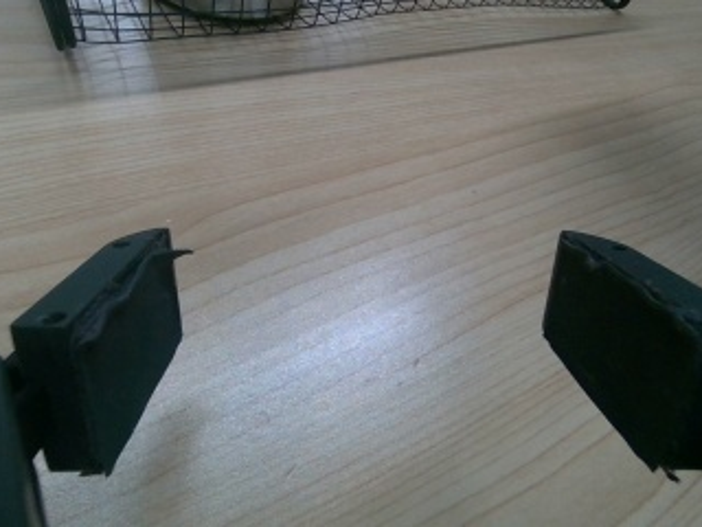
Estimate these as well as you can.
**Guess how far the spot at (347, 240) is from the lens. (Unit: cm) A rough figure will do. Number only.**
17

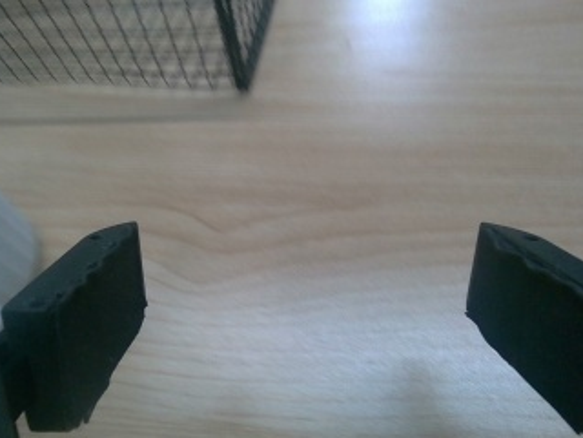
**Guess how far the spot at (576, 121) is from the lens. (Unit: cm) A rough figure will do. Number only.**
19

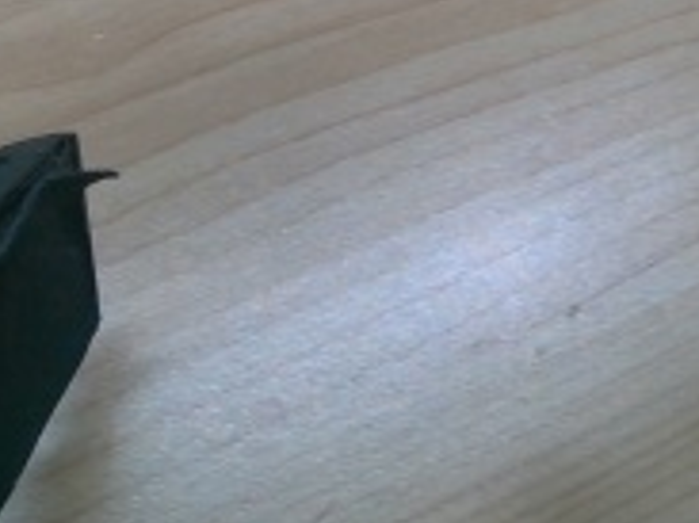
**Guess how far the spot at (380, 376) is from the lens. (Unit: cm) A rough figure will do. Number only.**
12

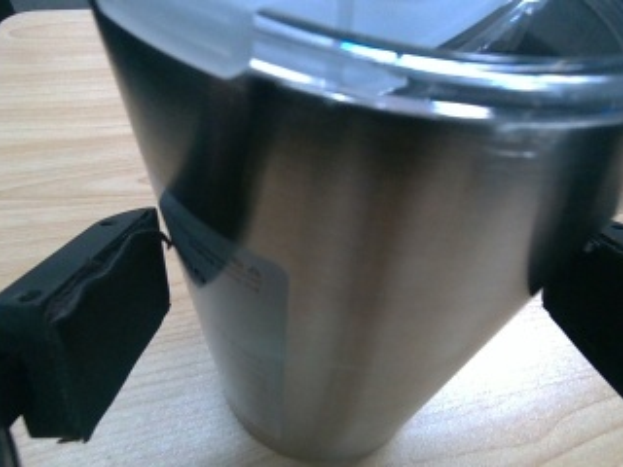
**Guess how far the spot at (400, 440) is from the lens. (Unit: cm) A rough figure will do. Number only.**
17

